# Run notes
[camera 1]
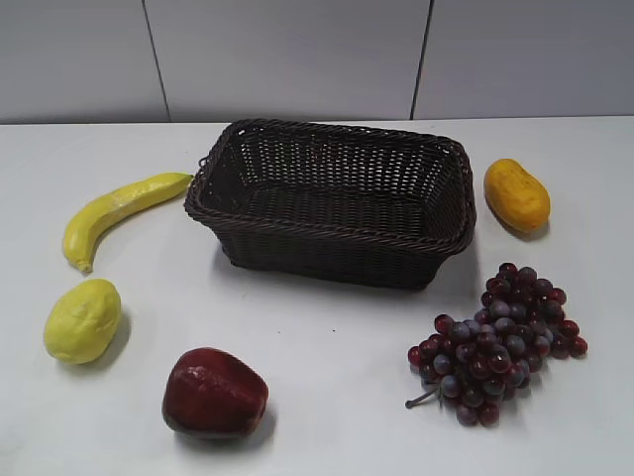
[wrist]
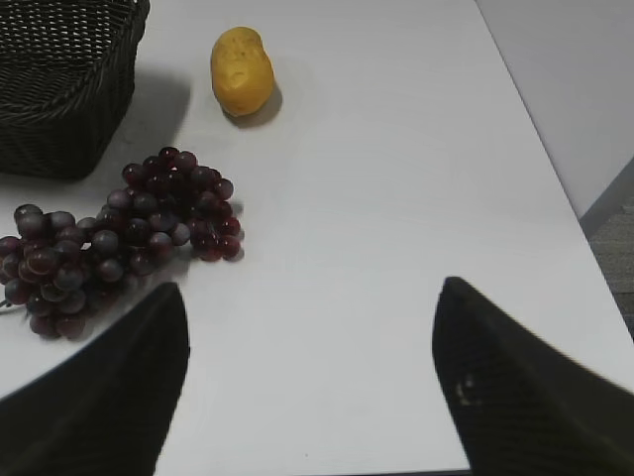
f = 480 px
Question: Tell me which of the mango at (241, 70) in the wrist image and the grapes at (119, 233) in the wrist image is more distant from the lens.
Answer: The mango.

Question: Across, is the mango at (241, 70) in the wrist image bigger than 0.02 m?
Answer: Yes.

